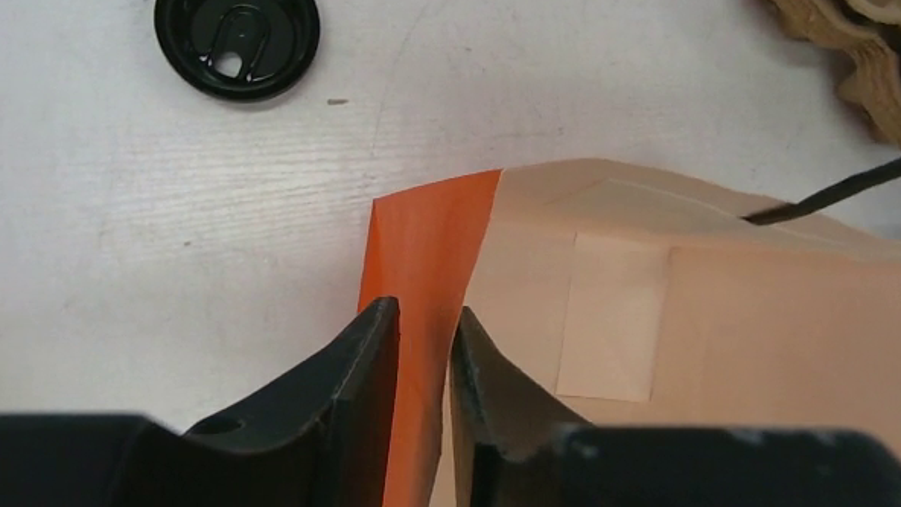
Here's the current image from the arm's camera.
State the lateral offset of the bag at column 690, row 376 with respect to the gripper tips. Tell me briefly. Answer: 164 mm to the right to line up with the bag at column 690, row 376.
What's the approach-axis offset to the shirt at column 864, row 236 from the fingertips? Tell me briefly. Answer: The camera can't see the shirt from here.
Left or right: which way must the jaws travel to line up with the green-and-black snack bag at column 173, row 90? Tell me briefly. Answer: This photo doesn't show any green-and-black snack bag.
